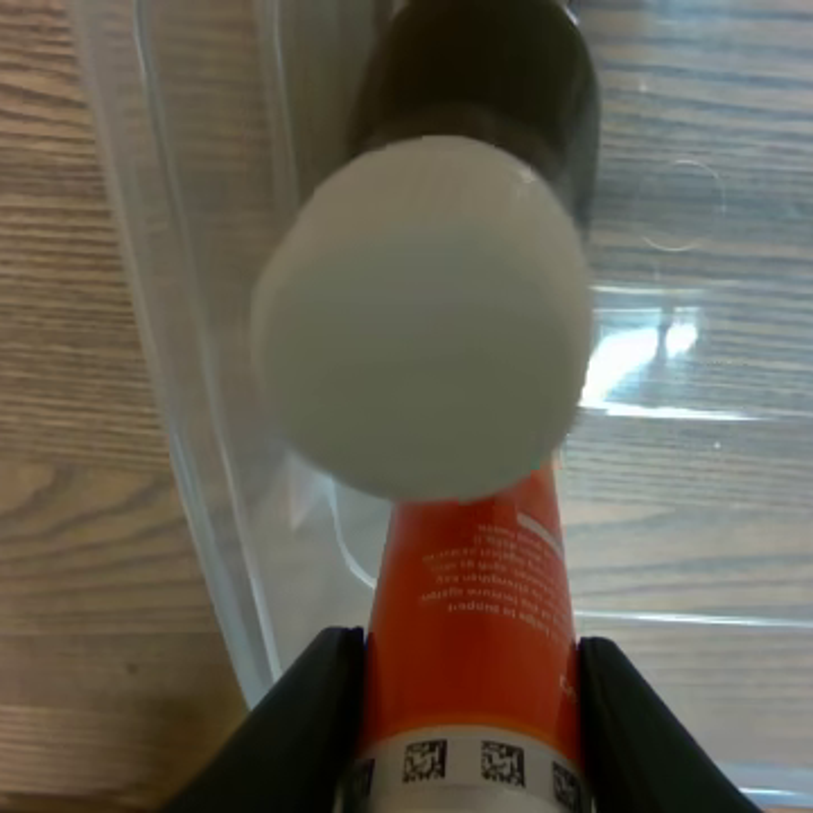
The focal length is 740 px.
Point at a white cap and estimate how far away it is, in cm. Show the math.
Location: (423, 321)
Edge pixels: (422, 141), (422, 500)
Size in the image = 500 − 141 = 359 px
Actual size ≈ 2.9 cm
Distance from the camera = focal length × actual size ÷ size in the image = 740 × 2.9 ÷ 359 = 6.0 cm
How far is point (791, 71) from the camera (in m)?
0.148
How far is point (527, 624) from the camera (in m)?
0.091
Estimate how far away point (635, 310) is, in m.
0.178
